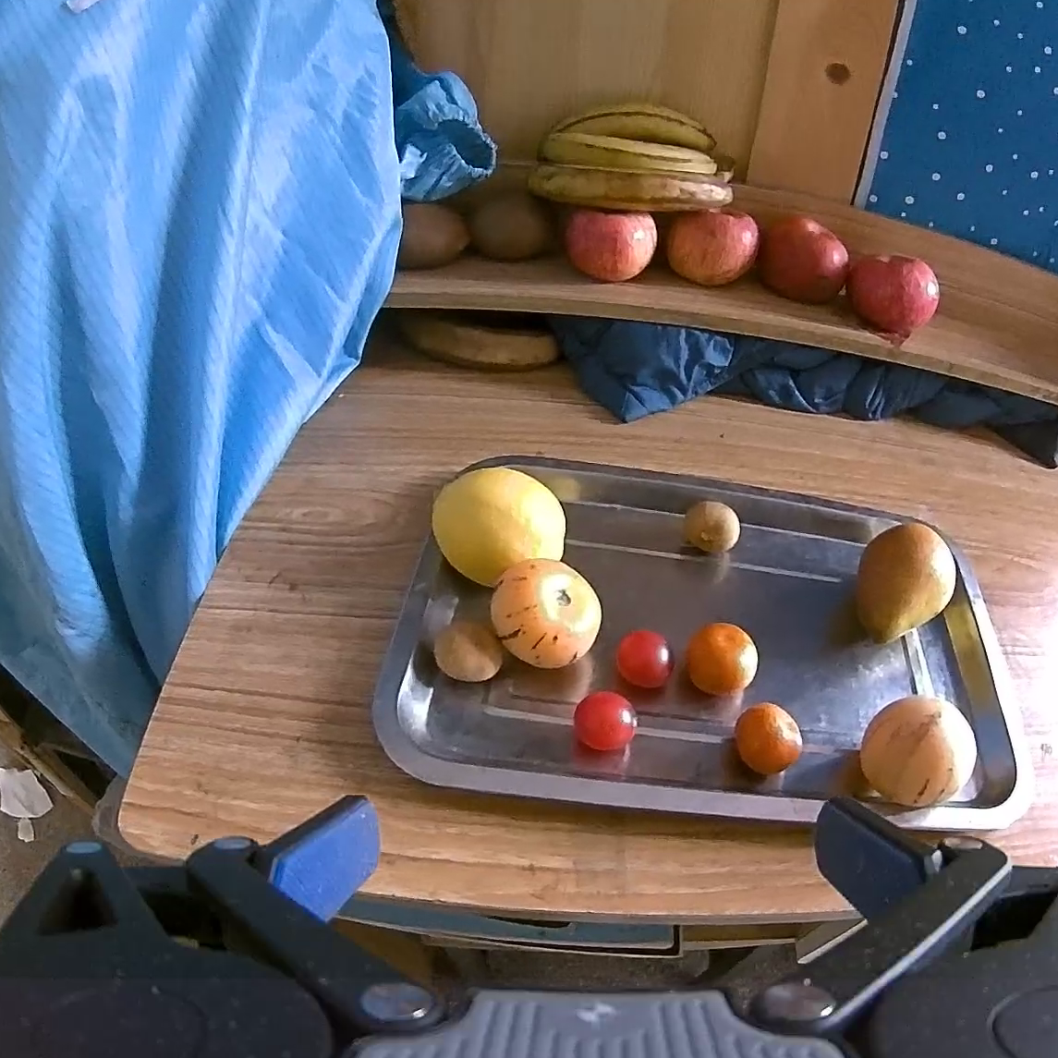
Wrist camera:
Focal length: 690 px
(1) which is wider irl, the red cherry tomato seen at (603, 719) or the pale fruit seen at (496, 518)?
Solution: The pale fruit
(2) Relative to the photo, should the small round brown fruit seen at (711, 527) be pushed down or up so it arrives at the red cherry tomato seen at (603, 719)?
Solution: Down
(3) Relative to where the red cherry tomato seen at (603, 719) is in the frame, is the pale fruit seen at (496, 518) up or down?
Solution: Up
